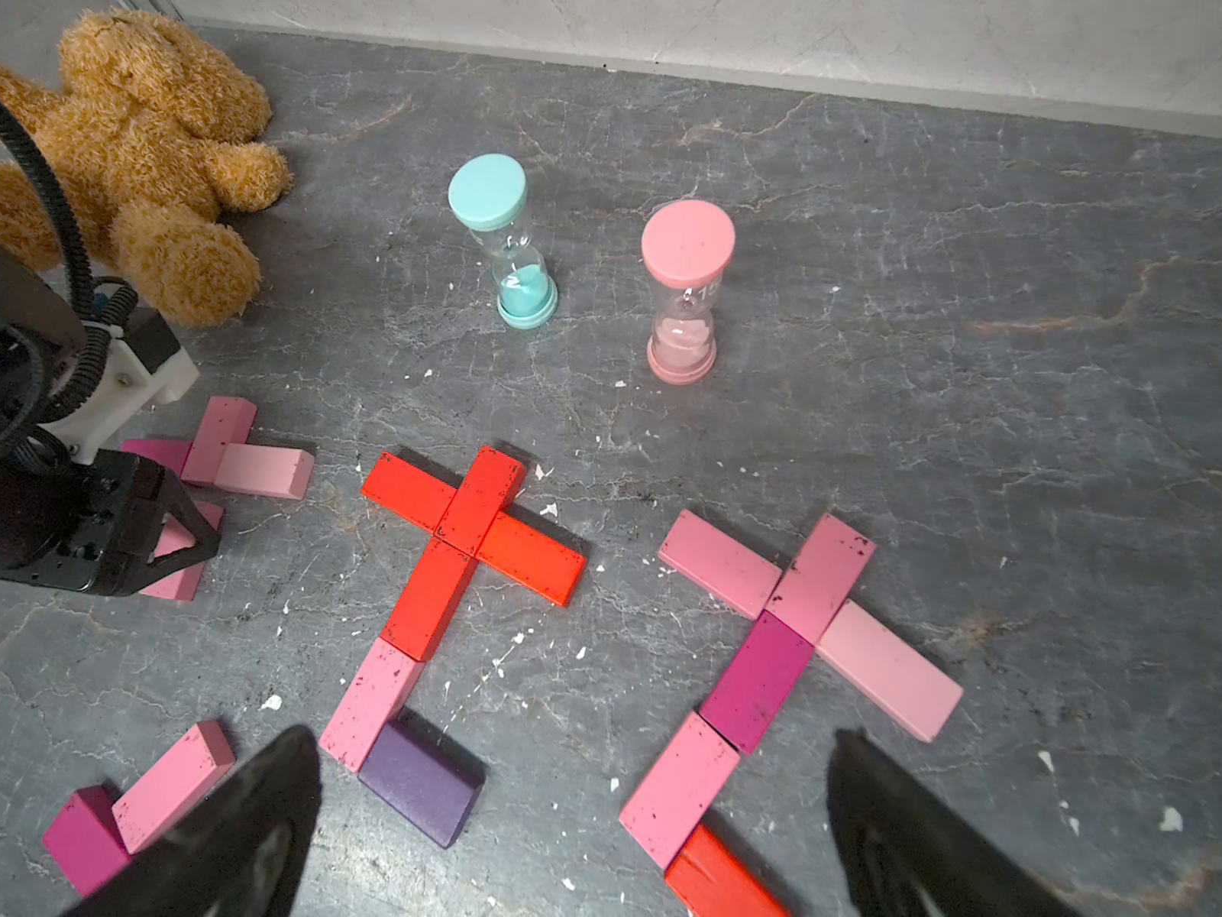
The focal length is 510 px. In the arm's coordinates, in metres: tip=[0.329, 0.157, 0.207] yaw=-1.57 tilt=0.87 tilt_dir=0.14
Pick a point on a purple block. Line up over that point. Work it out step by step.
Purple block: pixel (772, 657)
Spot straight below the gripper: (637, 710)
Gap right in the image ≈ 0.069 m
Gap up in the image ≈ 0.024 m
Image right, in the arm's axes = (cos(yaw), sin(yaw)) = (cos(-1.57), sin(-1.57)) = (0.001, -1.000)
Image up, in the arm's axes = (-sin(yaw), cos(yaw)) = (1.000, 0.001)
Move = gap right · image right + gap up · image up = 0.069 · (0.001, -1.000) + 0.024 · (1.000, 0.001) = (0.024, -0.069) m
Target = tip + move = (0.329, 0.157) + (0.024, -0.069) = (0.353, 0.088) m
Distance to move = √(0.024² + (-0.069)²) = 0.073 m
Lined up already (within 0.02 m)? 0.073 ≥ 0.02, so no
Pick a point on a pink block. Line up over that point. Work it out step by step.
Pink block: pixel (197, 762)
Spot straight below the gripper: (637, 710)
Gap right in the image ≈ -0.246 m
Gap up in the image ≈ -0.029 m
Image right, in the arm's axes = (cos(yaw), sin(yaw)) = (cos(-1.57), sin(-1.57)) = (0.001, -1.000)
Image up, in the arm's axes = (-sin(yaw), cos(yaw)) = (1.000, 0.001)
Move = gap right · image right + gap up · image up = -0.246 · (0.001, -1.000) + (-0.029) · (1.000, 0.001) = (-0.029, 0.246) m
Target = tip + move = (0.329, 0.157) + (-0.029, 0.246) = (0.300, 0.403) m
Distance to move = √((-0.029)² + 0.246²) = 0.248 m
Lined up already (within 0.02 m)? 0.248 ≥ 0.02, so no
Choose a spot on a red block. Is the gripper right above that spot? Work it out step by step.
Red block: pixel (426, 606)
Spot straight below the gripper: (637, 710)
Gap right in the image ≈ -0.118 m
Gap up in the image ≈ 0.049 m
Image right, in the arm's axes = (cos(yaw), sin(yaw)) = (cos(-1.57), sin(-1.57)) = (0.001, -1.000)
Image up, in the arm's axes = (-sin(yaw), cos(yaw)) = (1.000, 0.001)
Move = gap right · image right + gap up · image up = -0.118 · (0.001, -1.000) + 0.049 · (1.000, 0.001) = (0.049, 0.118) m
Target = tip + move = (0.329, 0.157) + (0.049, 0.118) = (0.378, 0.275) m
Distance to move = √(0.049² + 0.118²) = 0.128 m
Lined up (within 0.02 m)? 0.128 ≥ 0.02, so no
